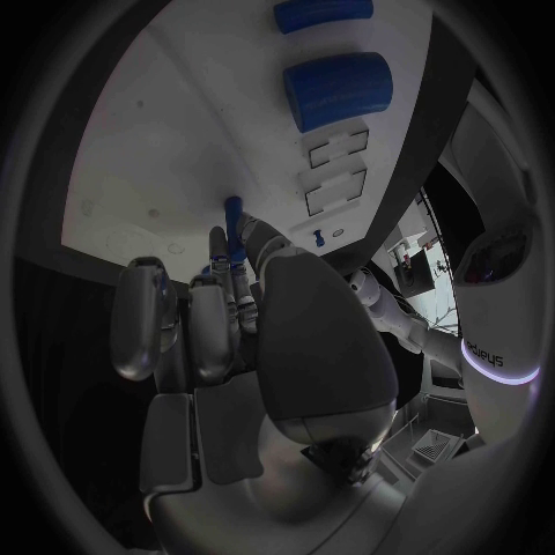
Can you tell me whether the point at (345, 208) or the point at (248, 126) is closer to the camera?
the point at (248, 126)
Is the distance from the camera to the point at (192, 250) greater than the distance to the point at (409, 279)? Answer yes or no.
no
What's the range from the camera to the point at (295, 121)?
0.077 meters
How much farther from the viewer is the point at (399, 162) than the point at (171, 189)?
0.044 meters
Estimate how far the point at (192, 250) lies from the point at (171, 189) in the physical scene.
0.104 meters
